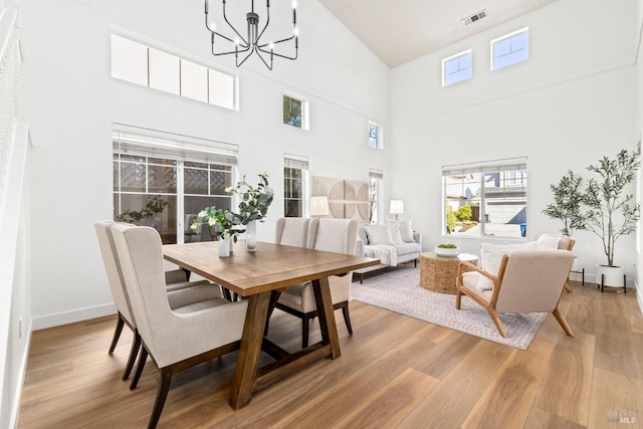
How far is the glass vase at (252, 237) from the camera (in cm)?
257.0
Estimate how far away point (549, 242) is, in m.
2.990
